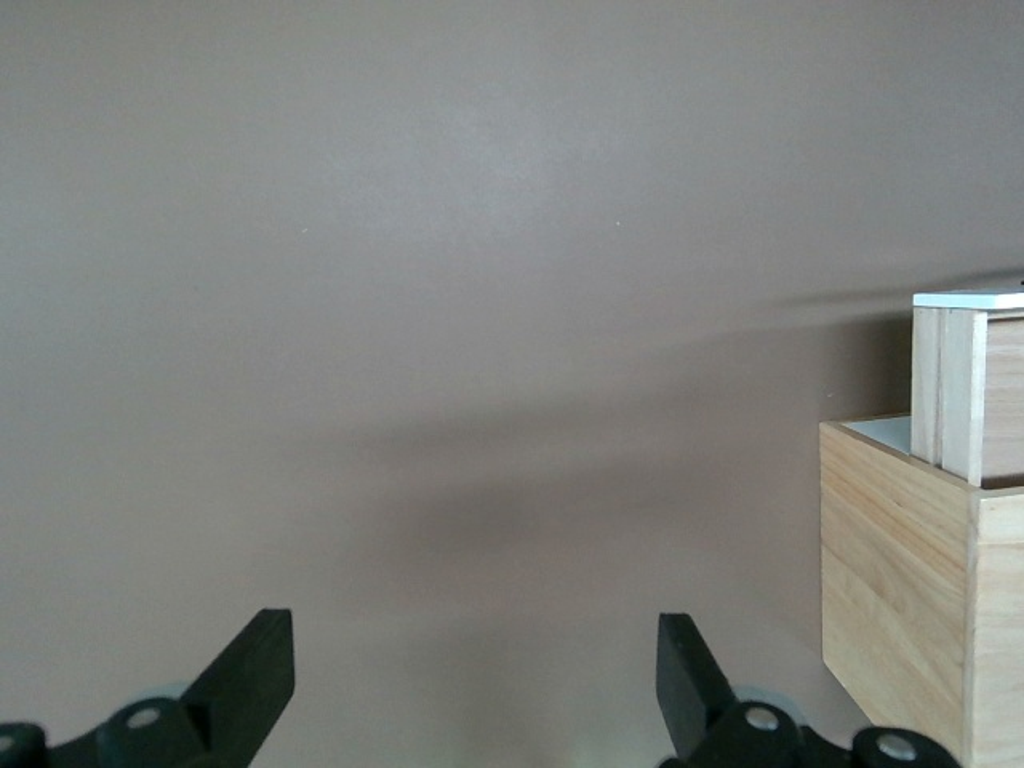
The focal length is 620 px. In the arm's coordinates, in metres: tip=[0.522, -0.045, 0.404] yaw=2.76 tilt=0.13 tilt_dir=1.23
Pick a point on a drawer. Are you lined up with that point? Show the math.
Drawer: at (960, 386)
Spot straight below the gripper: (502, 363)
Gap right in the picture ≈ 0.316 m
Gap up in the picture ≈ 0.002 m
Picture right, in the arm's axes = (cos(yaw), sin(yaw)) = (cos(2.76), sin(2.76)) = (-0.928, 0.372)
Picture up, in the arm's axes = (-sin(yaw), cos(yaw)) = (-0.372, -0.928)
Move = gap right × picture right + gap up × picture up = 0.316 × (-0.928, 0.372) + 0.002 × (-0.372, -0.928) = (-0.294, 0.116) m
Goal = tip + move = (0.522, -0.045) + (-0.294, 0.116) = (0.228, 0.071) m
Distance to move = √((-0.294)² + 0.116²) = 0.316 m
Lined up (within 0.02 m)? 0.316 ≥ 0.02, so no
